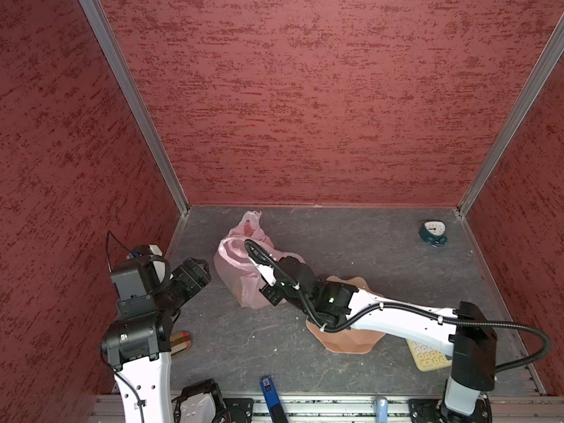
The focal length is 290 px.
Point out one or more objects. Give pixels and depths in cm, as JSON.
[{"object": "teal twin-bell alarm clock", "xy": [433, 232], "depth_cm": 110.8}]
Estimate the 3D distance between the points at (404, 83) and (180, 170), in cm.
85.1
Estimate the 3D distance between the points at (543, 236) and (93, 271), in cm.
124.8
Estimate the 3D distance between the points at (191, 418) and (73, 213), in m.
0.54
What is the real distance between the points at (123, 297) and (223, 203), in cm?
85.2
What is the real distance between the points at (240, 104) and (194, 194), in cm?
47.3
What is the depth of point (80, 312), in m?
0.72
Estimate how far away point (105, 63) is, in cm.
80.2
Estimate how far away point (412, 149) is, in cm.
105.2
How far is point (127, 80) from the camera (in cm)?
85.1
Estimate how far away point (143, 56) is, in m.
0.82
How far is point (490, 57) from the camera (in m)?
0.83
